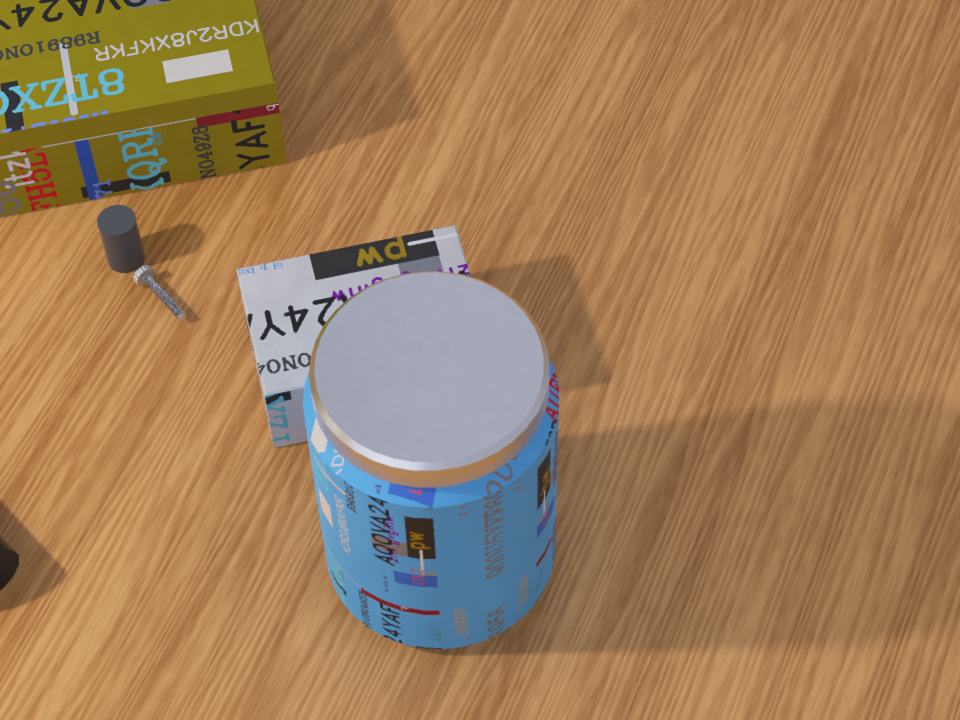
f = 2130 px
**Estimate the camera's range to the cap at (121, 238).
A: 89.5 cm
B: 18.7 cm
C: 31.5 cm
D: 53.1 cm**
A

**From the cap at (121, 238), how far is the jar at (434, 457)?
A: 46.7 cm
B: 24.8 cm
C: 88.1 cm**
B

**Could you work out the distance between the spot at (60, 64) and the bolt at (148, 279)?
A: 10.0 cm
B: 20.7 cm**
A

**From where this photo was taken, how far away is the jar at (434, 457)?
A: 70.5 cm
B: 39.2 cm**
A

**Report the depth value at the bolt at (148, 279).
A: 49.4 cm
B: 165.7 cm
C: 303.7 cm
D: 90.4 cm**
D

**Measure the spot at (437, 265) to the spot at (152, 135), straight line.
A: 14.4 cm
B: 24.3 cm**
A

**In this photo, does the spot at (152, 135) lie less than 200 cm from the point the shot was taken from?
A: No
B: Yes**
B

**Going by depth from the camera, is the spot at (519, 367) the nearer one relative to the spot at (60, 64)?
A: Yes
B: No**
A

